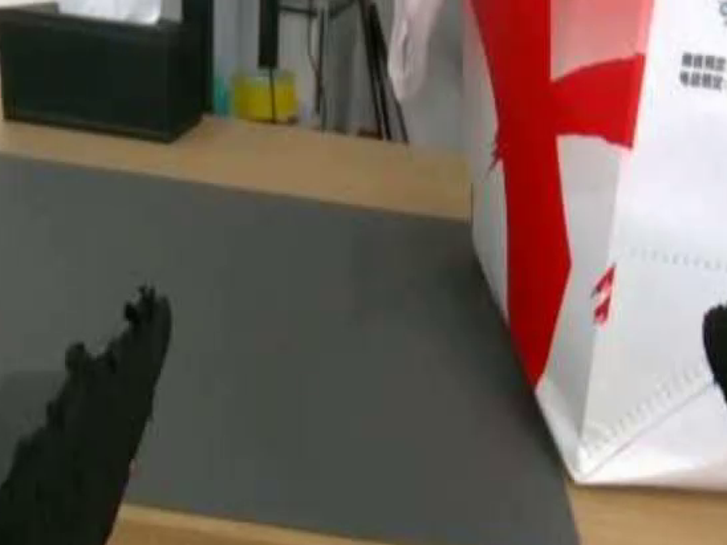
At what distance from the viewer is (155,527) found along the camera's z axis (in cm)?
29.9

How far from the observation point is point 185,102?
2.643 ft

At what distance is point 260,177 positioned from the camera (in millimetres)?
705

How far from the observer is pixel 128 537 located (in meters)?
0.302

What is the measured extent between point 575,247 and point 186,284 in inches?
11.24

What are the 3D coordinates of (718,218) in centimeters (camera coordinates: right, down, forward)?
(16.8, -1.9, 30.1)

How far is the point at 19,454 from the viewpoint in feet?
0.261

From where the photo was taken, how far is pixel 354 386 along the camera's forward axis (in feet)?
1.299

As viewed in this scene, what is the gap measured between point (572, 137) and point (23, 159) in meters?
0.561

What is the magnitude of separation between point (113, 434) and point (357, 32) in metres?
2.793

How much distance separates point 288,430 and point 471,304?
19.8 cm

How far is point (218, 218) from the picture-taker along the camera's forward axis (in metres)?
0.589

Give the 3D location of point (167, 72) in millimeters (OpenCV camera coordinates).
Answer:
(-221, -168, 748)

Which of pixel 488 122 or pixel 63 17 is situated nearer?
pixel 488 122

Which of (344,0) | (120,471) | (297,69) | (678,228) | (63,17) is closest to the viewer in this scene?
(120,471)

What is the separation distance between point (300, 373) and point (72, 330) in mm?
147

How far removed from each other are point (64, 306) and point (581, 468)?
1.100 ft

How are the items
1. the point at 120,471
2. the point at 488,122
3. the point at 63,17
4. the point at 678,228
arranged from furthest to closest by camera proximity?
the point at 63,17, the point at 488,122, the point at 678,228, the point at 120,471

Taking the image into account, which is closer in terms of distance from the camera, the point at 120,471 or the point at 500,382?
the point at 120,471

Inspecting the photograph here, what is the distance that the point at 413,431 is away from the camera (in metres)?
0.367

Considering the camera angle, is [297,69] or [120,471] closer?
[120,471]

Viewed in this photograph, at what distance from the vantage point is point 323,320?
459 millimetres

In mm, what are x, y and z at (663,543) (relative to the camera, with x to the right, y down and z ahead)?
(151, 102, 313)
